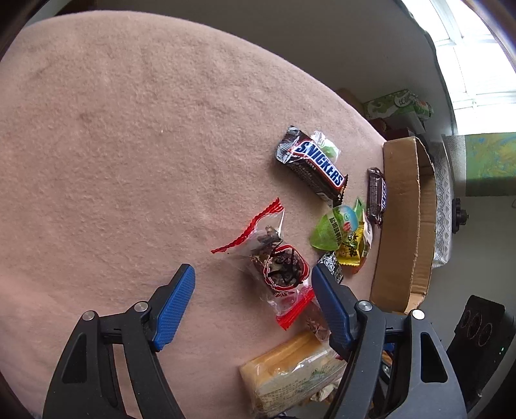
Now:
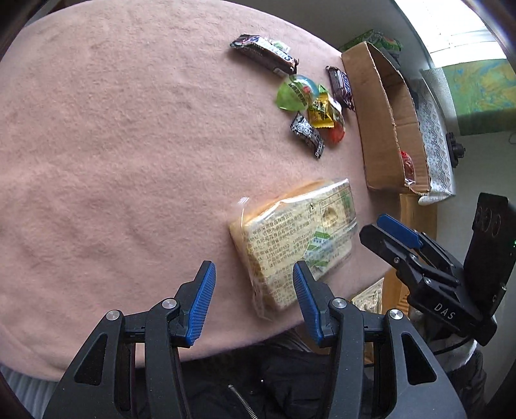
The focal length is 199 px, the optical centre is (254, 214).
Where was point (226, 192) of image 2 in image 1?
[242, 345]
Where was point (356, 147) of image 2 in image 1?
[372, 264]
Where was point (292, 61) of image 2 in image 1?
[341, 185]
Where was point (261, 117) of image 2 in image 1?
hidden
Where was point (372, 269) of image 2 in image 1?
hidden
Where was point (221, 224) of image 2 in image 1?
[233, 367]
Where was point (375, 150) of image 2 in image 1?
[389, 271]
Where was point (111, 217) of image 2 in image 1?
hidden
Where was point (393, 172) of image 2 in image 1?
[398, 299]
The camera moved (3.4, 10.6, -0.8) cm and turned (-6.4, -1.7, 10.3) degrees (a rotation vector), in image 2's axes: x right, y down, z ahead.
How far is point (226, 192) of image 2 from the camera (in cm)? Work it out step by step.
Match in image 1: (242, 345)
Lens distortion: too large to triangulate
Estimated depth: about 15.3 cm
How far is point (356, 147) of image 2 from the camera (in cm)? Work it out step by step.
Match in image 1: (372, 264)
Lens distortion: too large to triangulate
Estimated depth: about 24.1 cm
